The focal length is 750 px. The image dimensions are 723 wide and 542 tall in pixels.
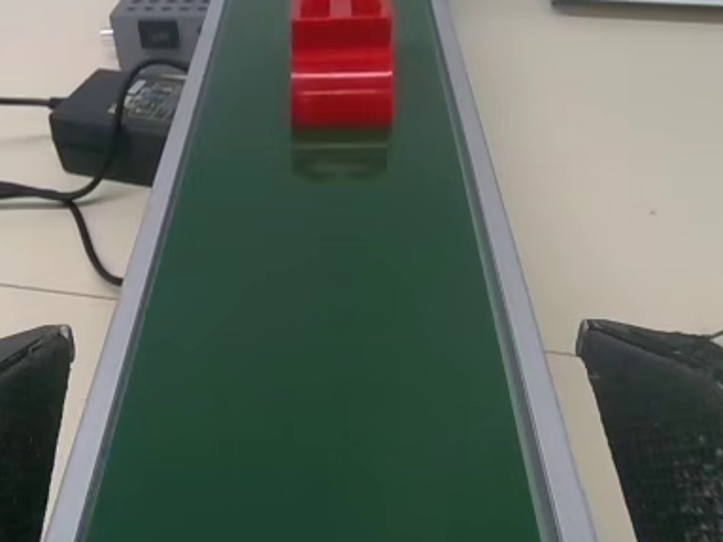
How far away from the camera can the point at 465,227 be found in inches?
8.02

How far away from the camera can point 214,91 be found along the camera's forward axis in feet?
0.859

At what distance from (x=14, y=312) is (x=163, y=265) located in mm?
130

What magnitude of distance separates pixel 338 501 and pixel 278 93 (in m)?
0.162

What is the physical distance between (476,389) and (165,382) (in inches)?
2.62

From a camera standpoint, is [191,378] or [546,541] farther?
[191,378]

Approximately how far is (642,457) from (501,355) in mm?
78

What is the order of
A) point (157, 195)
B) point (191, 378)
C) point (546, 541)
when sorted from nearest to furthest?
point (546, 541) < point (191, 378) < point (157, 195)

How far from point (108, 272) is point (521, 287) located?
0.589 ft

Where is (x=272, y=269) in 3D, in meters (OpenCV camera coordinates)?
(-0.023, -0.001, 0.189)

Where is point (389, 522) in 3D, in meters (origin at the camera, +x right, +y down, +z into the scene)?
(0.005, 0.045, 0.136)

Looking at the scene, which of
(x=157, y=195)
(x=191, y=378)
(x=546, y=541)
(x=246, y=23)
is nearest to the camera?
(x=546, y=541)

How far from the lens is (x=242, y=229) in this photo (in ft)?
0.662

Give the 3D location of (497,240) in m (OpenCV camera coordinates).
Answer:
(0.035, -0.008, 0.200)

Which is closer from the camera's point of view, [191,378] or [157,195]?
[191,378]

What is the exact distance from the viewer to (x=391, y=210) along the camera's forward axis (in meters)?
0.209

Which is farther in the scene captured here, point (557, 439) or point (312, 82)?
point (312, 82)

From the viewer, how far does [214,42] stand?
0.293 meters

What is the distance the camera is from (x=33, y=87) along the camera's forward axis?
0.426 meters

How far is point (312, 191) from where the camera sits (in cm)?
21.6

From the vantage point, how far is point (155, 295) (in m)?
0.181

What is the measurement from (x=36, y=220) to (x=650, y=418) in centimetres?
30.3

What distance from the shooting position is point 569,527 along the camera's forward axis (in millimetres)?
137
